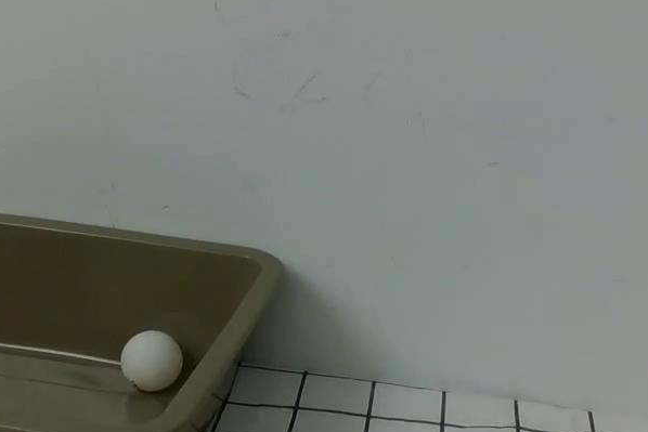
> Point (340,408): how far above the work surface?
~0.0 centimetres
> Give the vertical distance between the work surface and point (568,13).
~26.3 centimetres
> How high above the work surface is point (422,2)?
~26.3 centimetres
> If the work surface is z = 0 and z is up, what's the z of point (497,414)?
~0.0 centimetres
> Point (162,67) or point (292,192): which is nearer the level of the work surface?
point (292,192)
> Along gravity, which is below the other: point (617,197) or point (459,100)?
point (617,197)
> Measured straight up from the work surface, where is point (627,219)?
~14.3 centimetres
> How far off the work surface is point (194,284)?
~7.0 centimetres
